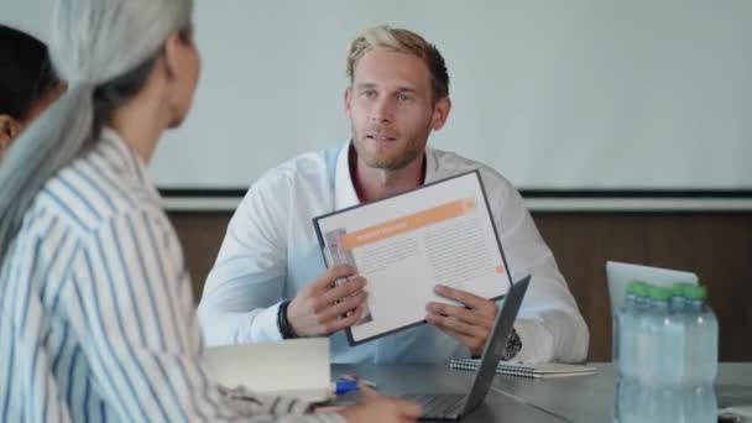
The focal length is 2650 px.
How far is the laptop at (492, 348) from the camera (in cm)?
398.6
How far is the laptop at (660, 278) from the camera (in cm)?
422.1
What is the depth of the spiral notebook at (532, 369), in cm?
440.3
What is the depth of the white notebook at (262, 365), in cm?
408.2
